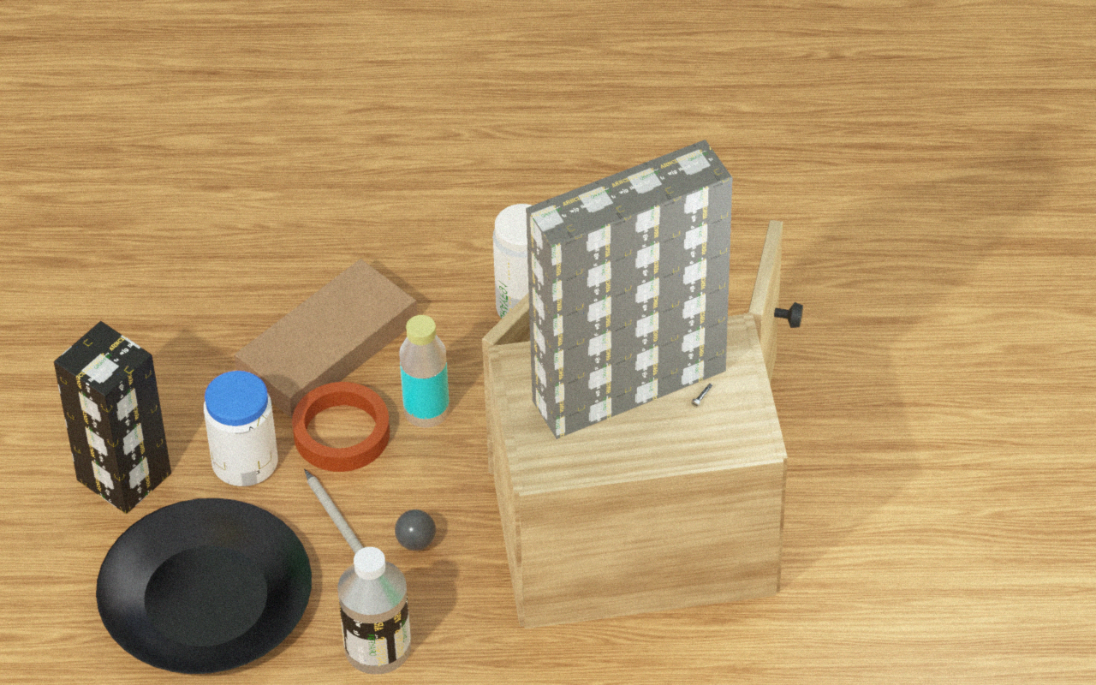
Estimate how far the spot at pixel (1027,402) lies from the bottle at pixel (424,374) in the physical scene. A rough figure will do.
Approx. 0.6 meters.
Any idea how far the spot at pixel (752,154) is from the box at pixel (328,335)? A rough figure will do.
Approx. 0.5 meters.
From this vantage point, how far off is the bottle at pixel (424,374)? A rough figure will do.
Approx. 3.7 meters.
